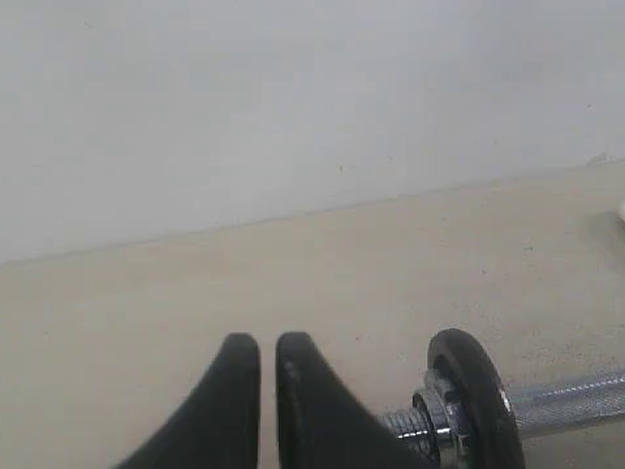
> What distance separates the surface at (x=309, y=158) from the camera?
66.6 centimetres
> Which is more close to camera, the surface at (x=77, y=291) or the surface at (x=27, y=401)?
the surface at (x=27, y=401)
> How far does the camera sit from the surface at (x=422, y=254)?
61.0 centimetres
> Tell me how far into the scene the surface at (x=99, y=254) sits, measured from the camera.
66.8 centimetres
